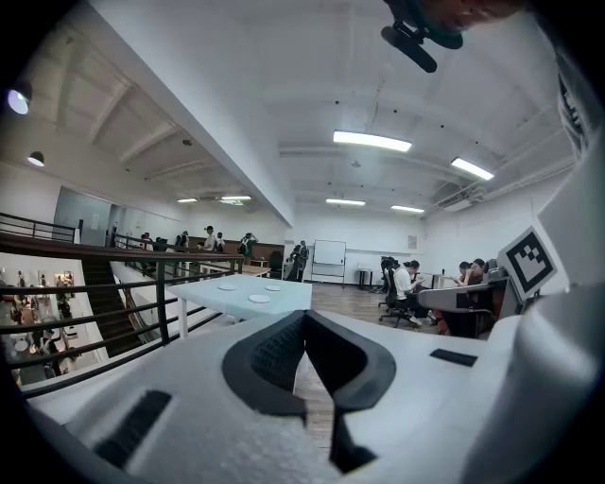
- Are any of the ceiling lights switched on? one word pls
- Yes
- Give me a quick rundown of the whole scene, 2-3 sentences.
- A wide fisheye view from a gripper with dark fingers looks across a large white-walled room with a sloped ceiling and lit panels. A pale table with a few round white items stands ahead, next to a dark railing and a staircase on the left. People are sitting at desks on the right, and others are standing toward the back.
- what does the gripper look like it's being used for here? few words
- Probably handling the white discs on the table
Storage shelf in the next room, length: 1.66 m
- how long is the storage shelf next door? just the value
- 1.66 m
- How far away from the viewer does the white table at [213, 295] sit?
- 2.8 ft
